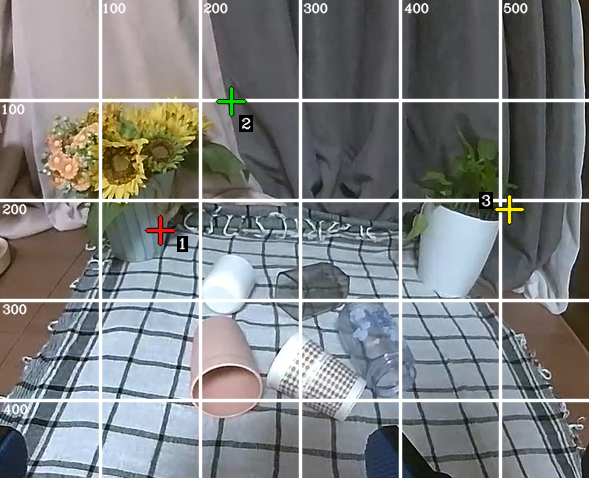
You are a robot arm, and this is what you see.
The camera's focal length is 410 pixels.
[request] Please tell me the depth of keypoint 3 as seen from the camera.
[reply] ~718 millimetres
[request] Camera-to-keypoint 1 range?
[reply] ~679 millimetres
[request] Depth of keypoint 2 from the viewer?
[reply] ~774 millimetres
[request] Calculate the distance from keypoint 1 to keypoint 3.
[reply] ~648 millimetres
